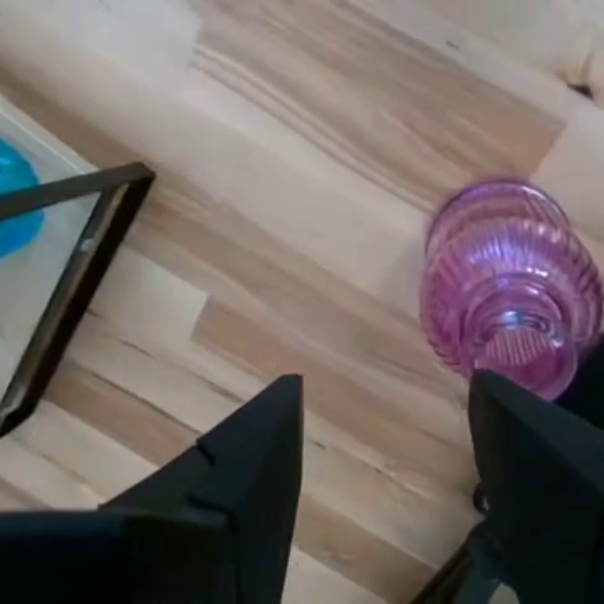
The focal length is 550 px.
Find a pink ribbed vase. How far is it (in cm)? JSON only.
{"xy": [510, 302], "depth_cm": 16.1}
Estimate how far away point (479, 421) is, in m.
0.099
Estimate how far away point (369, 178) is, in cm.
26.6
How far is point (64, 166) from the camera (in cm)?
24.9
